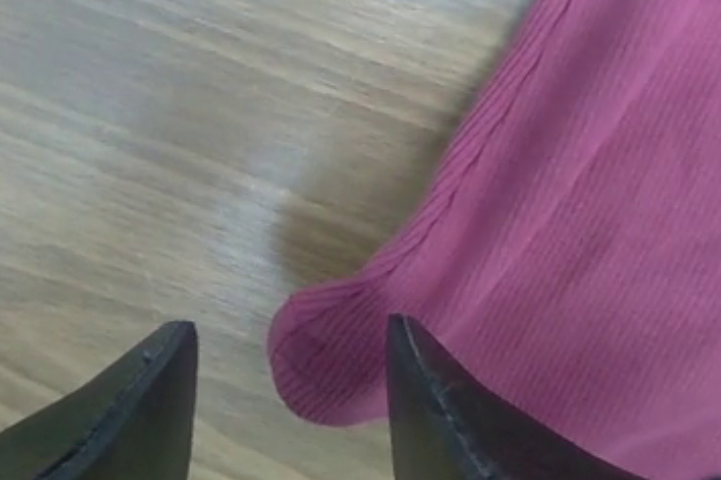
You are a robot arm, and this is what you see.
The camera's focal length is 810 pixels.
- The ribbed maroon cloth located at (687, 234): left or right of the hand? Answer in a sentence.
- The side of the gripper that the ribbed maroon cloth located at (687, 234) is on is the right.
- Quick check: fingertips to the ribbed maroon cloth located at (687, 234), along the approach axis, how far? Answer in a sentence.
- The approach depth from the fingertips to the ribbed maroon cloth located at (687, 234) is about 2.8 cm.
